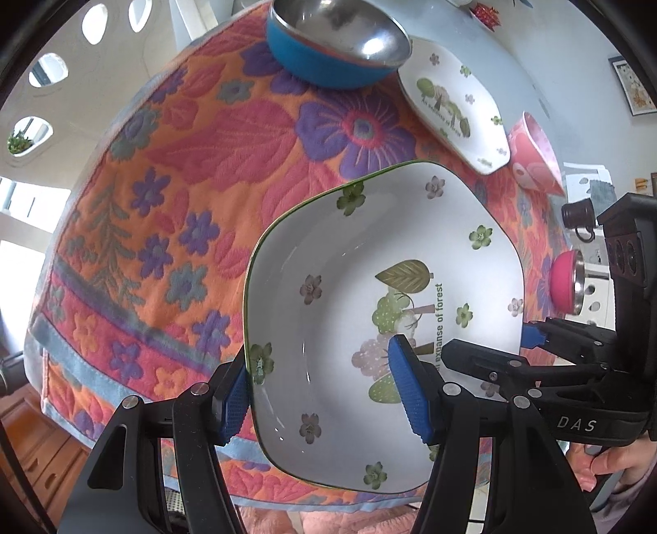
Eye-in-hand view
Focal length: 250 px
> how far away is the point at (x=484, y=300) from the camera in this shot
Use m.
~0.142 m
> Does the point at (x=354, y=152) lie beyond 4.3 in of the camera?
Yep
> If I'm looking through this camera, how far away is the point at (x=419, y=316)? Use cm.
~14.3 cm
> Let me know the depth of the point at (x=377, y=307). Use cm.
~14.0 cm
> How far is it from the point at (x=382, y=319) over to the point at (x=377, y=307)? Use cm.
~0.8 cm
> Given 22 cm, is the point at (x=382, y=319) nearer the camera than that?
Yep
